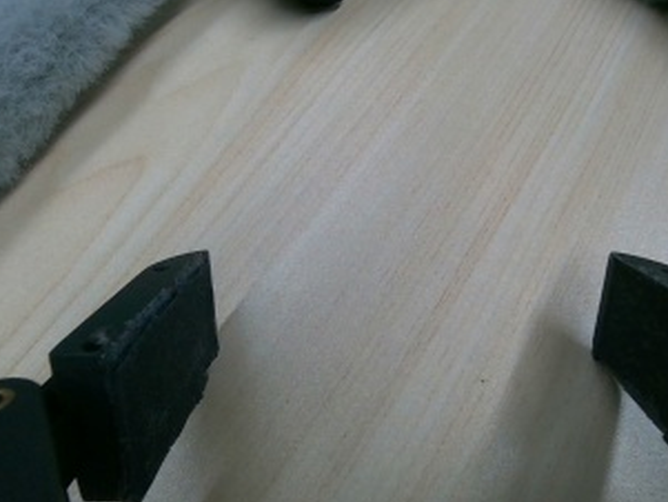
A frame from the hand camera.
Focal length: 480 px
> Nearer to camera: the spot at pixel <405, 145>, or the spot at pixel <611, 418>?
The spot at pixel <611, 418>.
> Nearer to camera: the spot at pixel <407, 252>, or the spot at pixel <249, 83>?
The spot at pixel <407, 252>.
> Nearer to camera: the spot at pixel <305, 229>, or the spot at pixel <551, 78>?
The spot at pixel <305, 229>.
